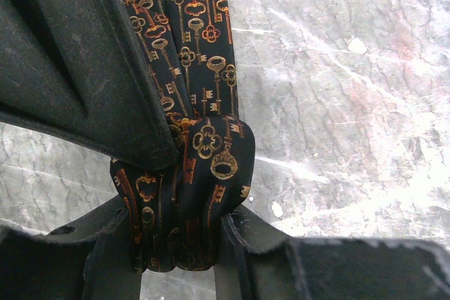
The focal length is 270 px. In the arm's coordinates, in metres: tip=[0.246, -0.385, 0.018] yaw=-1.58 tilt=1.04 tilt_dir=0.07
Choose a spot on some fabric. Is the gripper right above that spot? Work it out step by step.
Fabric: pixel (179, 197)
Spot straight below the gripper: (182, 183)
Error right in the picture ≈ 0.007 m
Error up in the picture ≈ -0.007 m
Picture right, in the arm's axes = (cos(yaw), sin(yaw)) = (cos(-1.58), sin(-1.58)) = (-0.009, -1.000)
Picture up, in the arm's axes = (-sin(yaw), cos(yaw)) = (1.000, -0.009)
Move = error right × picture right + error up × picture up = 0.007 × (-0.009, -1.000) + (-0.007) × (1.000, -0.009) = (-0.007, -0.007) m
New position = tip + move = (0.246, -0.385) + (-0.007, -0.007) = (0.239, -0.392) m
Distance to move = √((-0.007)² + (-0.007)²) = 0.010 m
Lined up (within 0.02 m)? 0.010 < 0.02, so yes
